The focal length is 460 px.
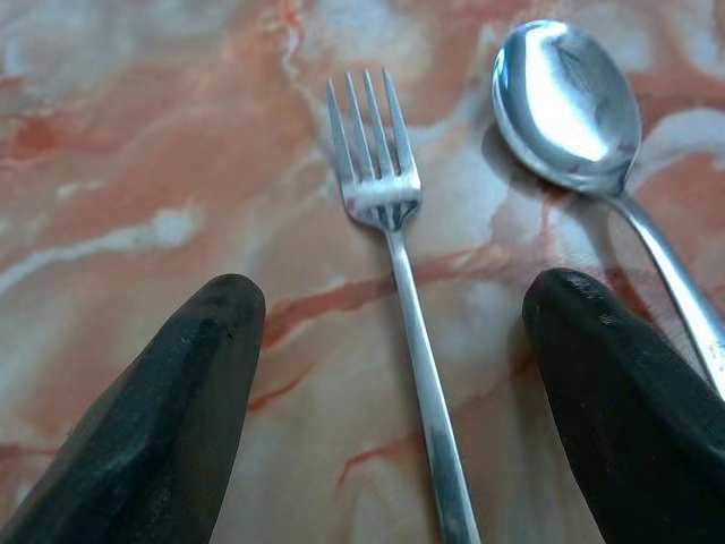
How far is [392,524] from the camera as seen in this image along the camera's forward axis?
0.314 feet

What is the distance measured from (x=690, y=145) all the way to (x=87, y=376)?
7.28 inches

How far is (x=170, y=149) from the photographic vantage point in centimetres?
16.6

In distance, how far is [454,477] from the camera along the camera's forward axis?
0.097 meters

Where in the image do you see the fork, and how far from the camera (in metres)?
(390, 227), 0.131 metres

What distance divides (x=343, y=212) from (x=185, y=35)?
0.134 metres

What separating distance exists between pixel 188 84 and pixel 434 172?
0.369 feet

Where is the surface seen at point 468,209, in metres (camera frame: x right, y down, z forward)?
(0.029, -0.019, 0.133)

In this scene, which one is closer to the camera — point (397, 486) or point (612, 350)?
point (612, 350)

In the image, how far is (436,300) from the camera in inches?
4.72

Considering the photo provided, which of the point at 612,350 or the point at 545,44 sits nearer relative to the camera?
the point at 612,350

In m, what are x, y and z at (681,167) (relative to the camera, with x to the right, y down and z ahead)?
(0.091, -0.031, 0.133)

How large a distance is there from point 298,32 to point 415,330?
0.481 feet

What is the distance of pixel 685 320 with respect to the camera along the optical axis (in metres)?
0.102

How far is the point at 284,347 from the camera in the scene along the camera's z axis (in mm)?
120

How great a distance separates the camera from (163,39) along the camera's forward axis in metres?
0.206

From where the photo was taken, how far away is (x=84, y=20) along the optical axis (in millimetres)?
226

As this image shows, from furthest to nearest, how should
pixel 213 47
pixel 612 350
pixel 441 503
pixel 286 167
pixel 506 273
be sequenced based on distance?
1. pixel 213 47
2. pixel 286 167
3. pixel 506 273
4. pixel 441 503
5. pixel 612 350
